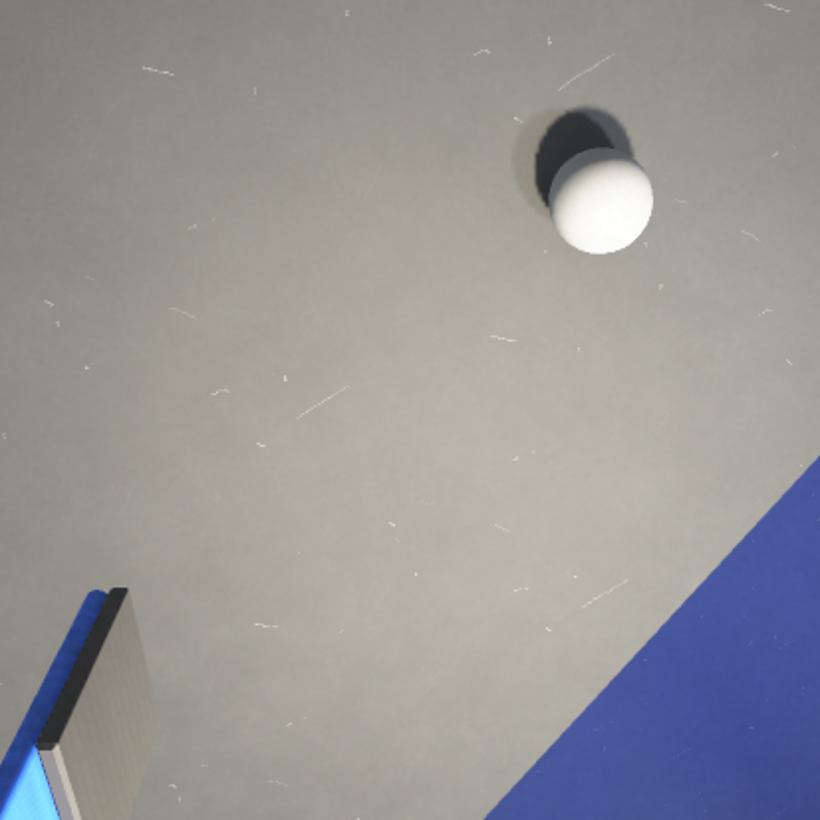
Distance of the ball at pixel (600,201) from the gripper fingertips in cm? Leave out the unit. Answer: 26.8
